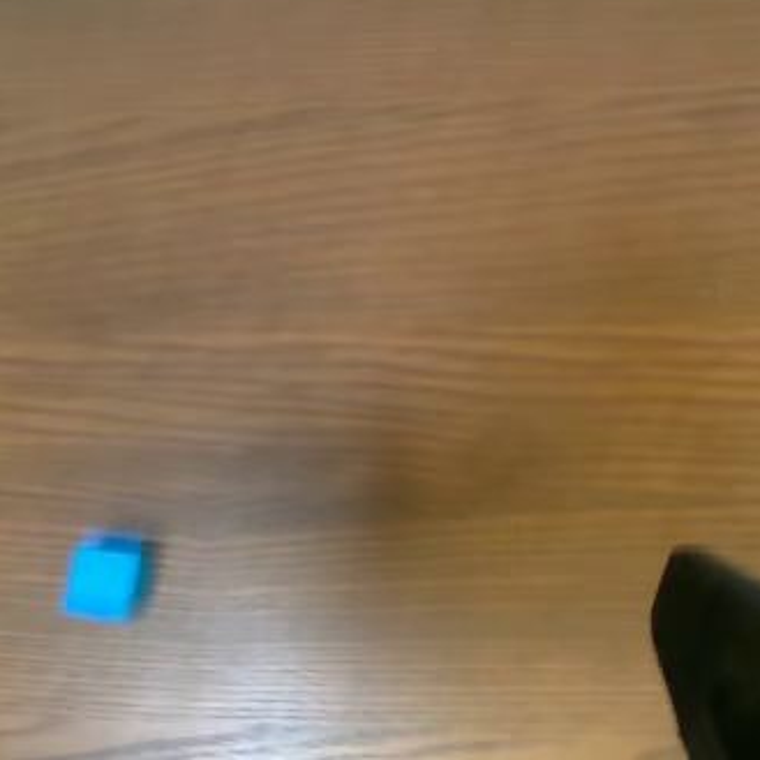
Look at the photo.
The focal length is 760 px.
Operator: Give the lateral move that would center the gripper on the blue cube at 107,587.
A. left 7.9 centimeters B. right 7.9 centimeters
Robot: A
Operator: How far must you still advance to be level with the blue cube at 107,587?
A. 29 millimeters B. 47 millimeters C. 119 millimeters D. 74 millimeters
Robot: C
